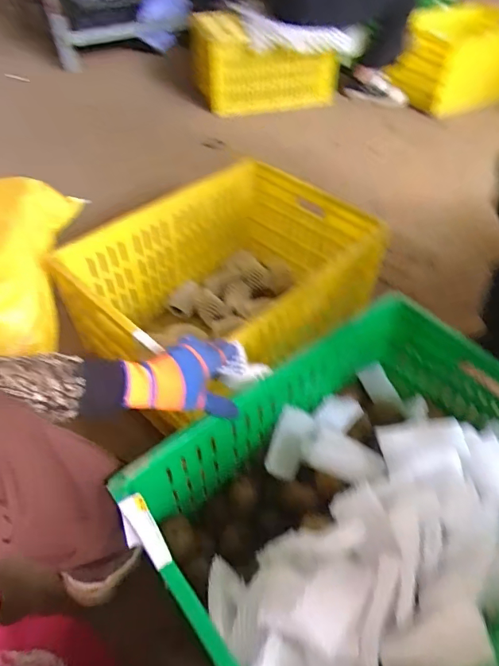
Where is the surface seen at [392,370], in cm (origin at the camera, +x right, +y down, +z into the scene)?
(24.4, 6.4, 75.4)

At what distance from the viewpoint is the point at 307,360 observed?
59.4 centimetres

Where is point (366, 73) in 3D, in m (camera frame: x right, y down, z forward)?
(0.456, -1.008, 1.723)

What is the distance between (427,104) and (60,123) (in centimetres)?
134.5

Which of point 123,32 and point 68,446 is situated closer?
point 68,446

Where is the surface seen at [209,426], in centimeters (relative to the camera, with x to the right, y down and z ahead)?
(-4.7, 10.9, 51.8)

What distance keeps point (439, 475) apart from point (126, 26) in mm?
1806

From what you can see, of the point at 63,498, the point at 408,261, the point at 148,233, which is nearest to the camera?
the point at 63,498

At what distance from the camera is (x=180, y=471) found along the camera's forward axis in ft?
1.780

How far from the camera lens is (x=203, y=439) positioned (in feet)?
1.735

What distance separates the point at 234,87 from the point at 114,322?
1.228 m

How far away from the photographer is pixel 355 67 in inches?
68.07

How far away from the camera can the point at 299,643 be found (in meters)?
0.378

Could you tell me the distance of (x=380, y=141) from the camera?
153.8 cm

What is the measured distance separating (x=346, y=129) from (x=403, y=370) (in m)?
1.135

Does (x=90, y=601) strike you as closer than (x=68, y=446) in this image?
No

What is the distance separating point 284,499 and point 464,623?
0.800ft

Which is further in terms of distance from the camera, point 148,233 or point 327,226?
point 327,226

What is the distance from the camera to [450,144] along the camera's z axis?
1.544 meters

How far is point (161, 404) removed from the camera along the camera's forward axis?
0.497 m

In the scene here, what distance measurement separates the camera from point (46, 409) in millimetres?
425

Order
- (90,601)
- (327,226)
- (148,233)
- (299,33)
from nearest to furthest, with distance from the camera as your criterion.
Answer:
(90,601) → (148,233) → (327,226) → (299,33)

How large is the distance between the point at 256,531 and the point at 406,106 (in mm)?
1676
